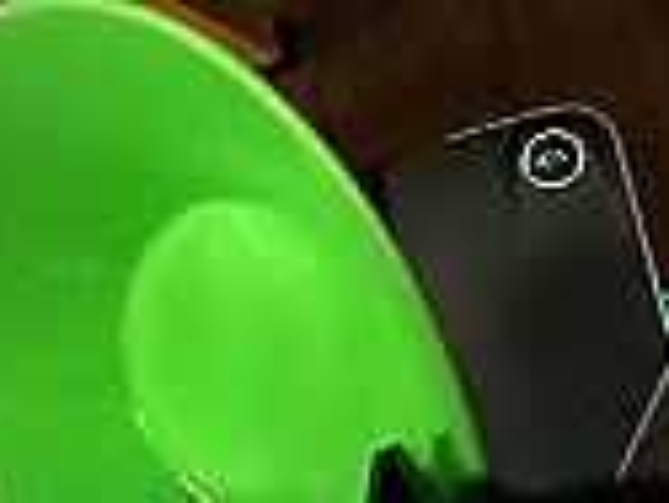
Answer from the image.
From the camera's viewpoint, the farther of the lime green bowl at 141,302 and point 345,441 is the lime green bowl at 141,302.
Point 521,350 appears at a camera distance of 454 millimeters.
Measured in 3D, the distance from the lime green bowl at 141,302 to point 398,355 is 106 millimeters.
The range from the camera to point 173,409 is 178 millimeters.
Point 382,98 is at a depth of 843 millimeters.
Point 115,34 is at a depth of 117 millimeters.
The depth of point 13,93 is 139 millimeters.
